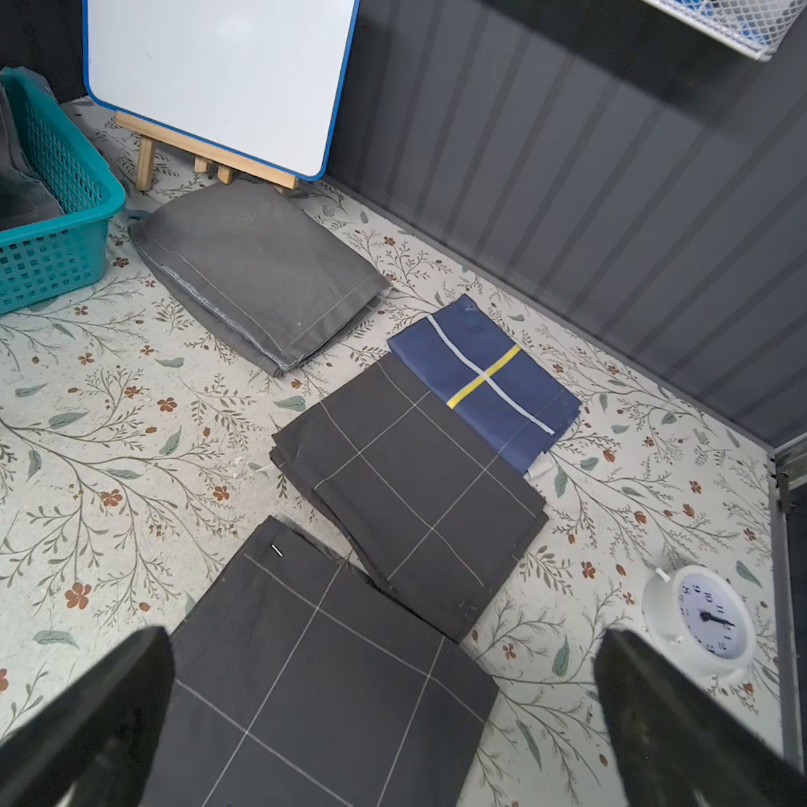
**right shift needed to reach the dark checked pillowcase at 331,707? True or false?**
false

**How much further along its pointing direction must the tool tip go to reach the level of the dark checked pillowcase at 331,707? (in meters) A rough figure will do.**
0.14

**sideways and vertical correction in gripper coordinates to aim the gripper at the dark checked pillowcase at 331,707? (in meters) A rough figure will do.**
0.04 to the left and 0.25 down

